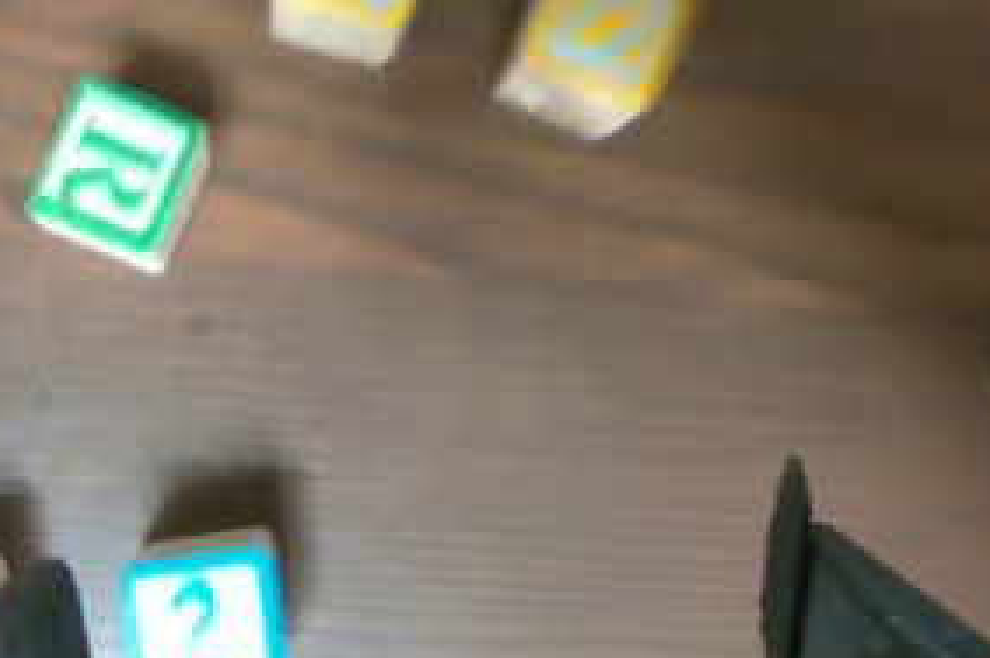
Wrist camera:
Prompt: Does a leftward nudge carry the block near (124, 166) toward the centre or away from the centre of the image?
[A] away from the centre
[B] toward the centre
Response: A

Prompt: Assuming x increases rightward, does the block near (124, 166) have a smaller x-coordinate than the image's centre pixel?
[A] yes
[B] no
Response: A

